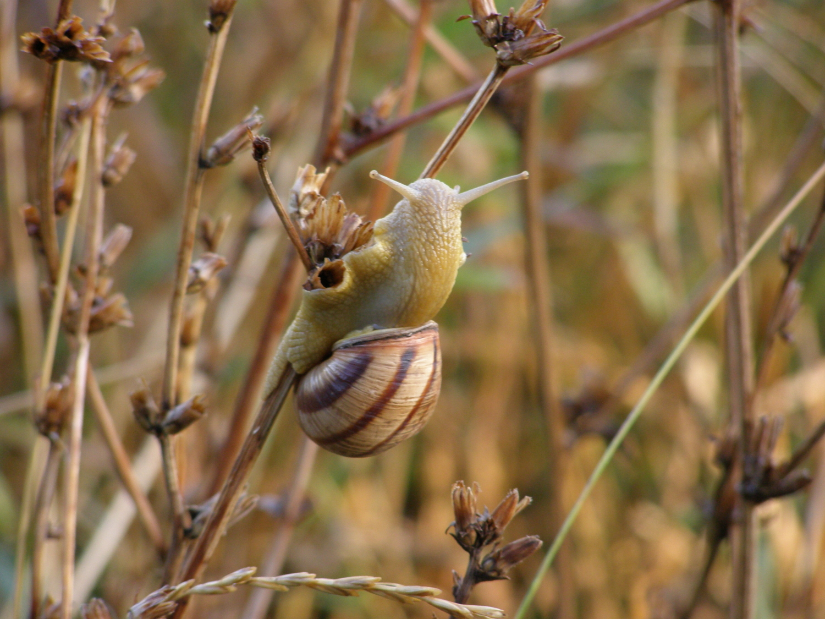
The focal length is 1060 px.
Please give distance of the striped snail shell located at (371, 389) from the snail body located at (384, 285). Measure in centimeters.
2.0 centimeters
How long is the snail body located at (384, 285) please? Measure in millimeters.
47 millimeters
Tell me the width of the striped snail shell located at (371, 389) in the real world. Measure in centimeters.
2.0 centimeters
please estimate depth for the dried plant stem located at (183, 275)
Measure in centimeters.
13.5 centimeters
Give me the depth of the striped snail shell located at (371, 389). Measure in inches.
5.4 inches
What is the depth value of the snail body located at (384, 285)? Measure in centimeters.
15.0 centimeters
